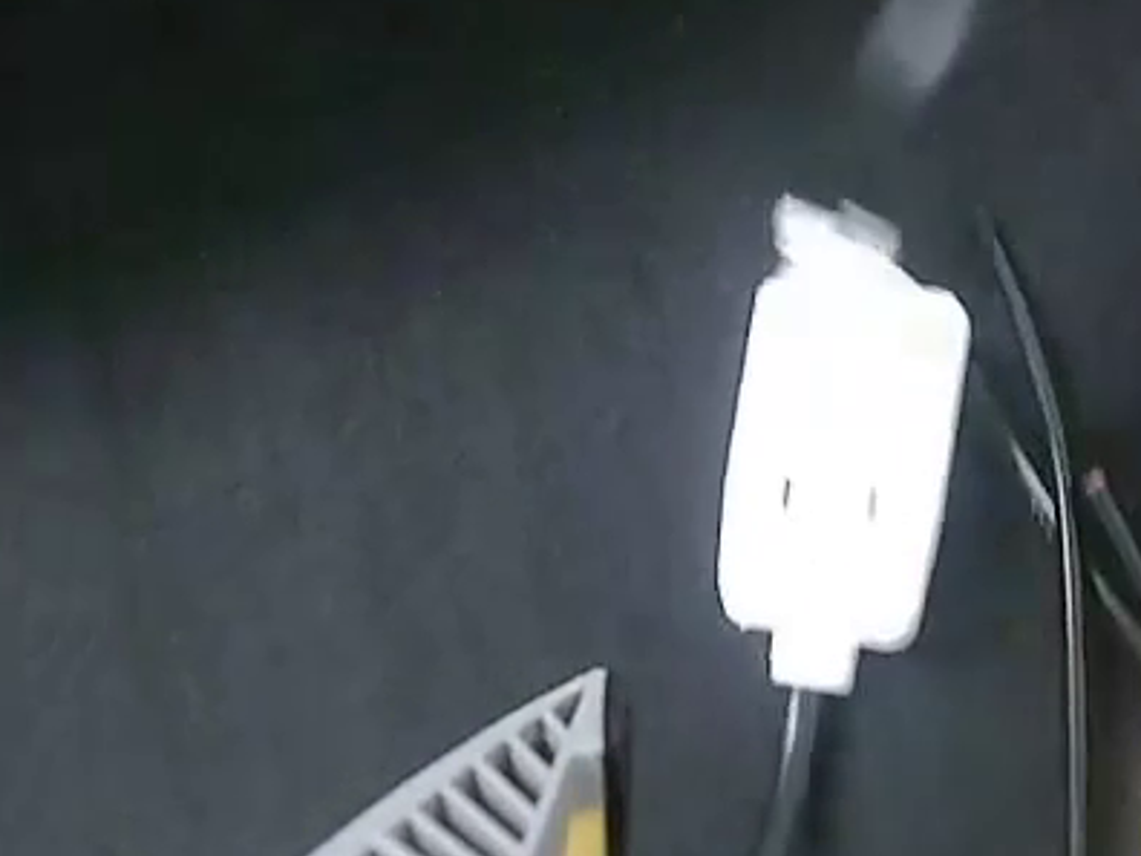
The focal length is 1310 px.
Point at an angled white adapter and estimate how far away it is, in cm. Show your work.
Location: (854, 355)
Edges: (732, 432), (948, 468)
Apparent size = sqrt((948 - 732)^2 + (468 - 432)^2) = 219 px
Actual size: about 2.8 cm
Depth = focal length * actual size / apparent size = 1310 * 2.8 / 219 = 16.7 cm
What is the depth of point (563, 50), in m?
0.202
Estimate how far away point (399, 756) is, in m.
0.193
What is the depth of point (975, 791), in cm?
17.8
